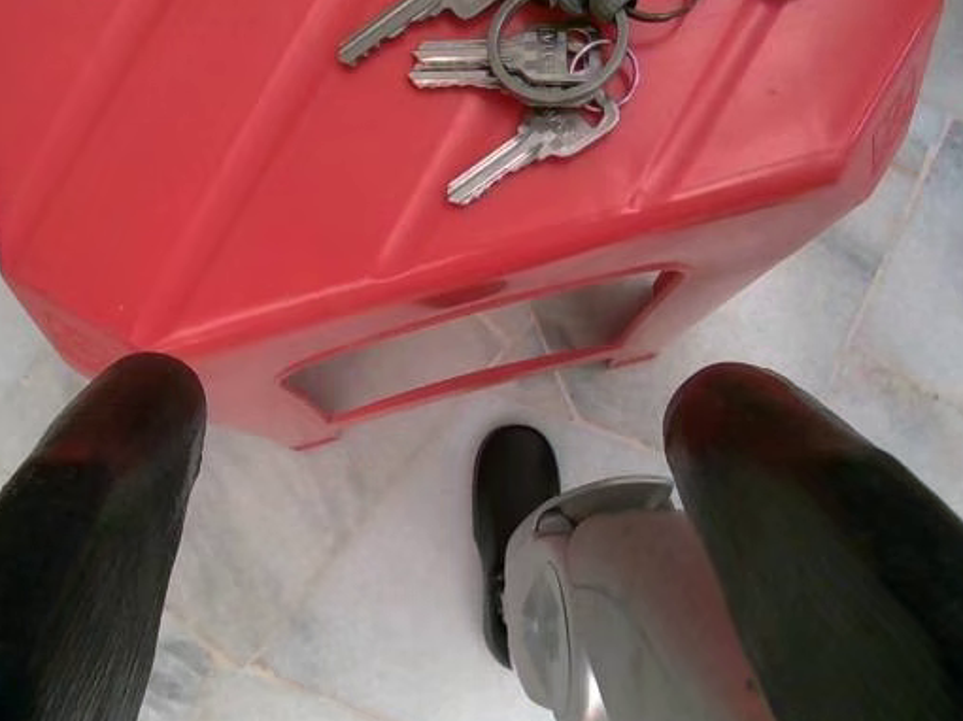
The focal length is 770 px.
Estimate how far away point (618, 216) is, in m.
0.205
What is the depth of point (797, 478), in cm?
7.6
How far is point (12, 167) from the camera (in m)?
0.224
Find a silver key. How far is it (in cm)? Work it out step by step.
Position in the image: (550, 131)
Opposite edges: (461, 174), (616, 104)
Apparent size = √((616 − 461)² + (174 − 104)²) = 170 px
True size ≈ 4.4 cm
Depth = focal length × true size / apparent size = 770 × 4.4 / 170 = 19.9 cm
